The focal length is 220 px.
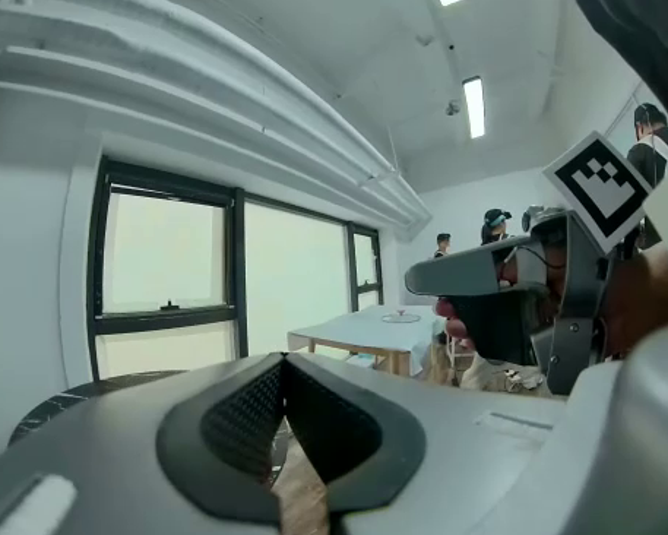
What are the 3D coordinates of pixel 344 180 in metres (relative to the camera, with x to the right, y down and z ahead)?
(0.118, -0.828, 2.038)

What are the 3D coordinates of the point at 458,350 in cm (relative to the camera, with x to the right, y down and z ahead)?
(149.8, 98.3, 252.7)

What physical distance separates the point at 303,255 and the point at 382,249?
69.04 inches

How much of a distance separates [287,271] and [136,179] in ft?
4.417

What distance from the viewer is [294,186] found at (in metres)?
1.569

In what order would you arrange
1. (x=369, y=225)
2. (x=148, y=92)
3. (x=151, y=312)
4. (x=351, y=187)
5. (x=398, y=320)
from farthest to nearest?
1. (x=369, y=225)
2. (x=351, y=187)
3. (x=398, y=320)
4. (x=151, y=312)
5. (x=148, y=92)

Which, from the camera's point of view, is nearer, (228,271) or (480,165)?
(228,271)

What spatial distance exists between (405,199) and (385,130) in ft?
4.002

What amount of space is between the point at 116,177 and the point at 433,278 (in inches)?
54.86

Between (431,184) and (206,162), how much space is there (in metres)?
3.851

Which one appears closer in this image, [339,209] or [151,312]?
[151,312]

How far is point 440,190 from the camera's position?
3731 millimetres

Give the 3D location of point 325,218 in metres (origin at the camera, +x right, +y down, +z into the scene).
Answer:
(-0.087, -0.537, 2.394)

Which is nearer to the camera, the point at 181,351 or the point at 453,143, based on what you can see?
the point at 181,351

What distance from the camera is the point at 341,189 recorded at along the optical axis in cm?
214.9

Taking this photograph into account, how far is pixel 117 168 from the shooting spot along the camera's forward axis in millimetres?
734

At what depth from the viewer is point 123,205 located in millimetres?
820

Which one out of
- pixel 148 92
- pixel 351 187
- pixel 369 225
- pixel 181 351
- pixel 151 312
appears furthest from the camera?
pixel 369 225

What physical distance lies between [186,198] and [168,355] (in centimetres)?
97.7

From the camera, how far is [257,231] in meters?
1.646

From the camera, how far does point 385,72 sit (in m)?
1.930

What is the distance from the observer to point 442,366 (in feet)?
7.849

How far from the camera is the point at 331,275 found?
97.14 inches
